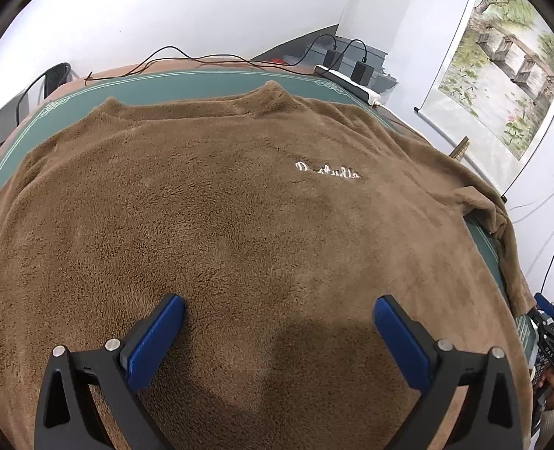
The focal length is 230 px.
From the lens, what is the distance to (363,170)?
0.22m

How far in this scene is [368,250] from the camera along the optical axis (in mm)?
148

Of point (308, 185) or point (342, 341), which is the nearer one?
point (342, 341)

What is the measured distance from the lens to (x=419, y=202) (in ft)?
0.69

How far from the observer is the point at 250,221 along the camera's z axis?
0.14 meters

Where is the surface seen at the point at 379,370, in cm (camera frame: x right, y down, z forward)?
(5.6, 7.9, 9.5)

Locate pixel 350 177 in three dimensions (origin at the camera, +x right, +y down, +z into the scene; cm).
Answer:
(6.9, -4.5, 20.3)

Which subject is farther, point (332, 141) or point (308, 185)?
point (332, 141)

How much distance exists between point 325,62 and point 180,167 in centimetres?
66.4

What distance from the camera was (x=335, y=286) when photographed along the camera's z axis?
0.12 meters

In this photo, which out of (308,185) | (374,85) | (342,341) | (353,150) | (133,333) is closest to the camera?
(133,333)

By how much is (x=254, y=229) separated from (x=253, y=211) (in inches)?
0.61

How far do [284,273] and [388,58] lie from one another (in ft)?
6.00

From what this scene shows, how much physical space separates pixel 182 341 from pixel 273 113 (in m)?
0.25

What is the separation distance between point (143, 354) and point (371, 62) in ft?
6.58

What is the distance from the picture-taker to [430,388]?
39 millimetres

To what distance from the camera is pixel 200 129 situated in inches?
7.77

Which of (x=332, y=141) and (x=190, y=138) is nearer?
(x=190, y=138)

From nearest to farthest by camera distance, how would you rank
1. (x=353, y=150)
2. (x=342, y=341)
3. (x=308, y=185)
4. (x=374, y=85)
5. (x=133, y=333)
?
(x=133, y=333)
(x=342, y=341)
(x=308, y=185)
(x=353, y=150)
(x=374, y=85)

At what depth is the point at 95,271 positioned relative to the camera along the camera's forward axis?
9.7 centimetres

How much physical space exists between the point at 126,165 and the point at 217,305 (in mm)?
135

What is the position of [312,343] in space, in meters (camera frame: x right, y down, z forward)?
(0.018, 0.059, 0.101)

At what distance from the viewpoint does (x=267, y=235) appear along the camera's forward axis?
13.8cm
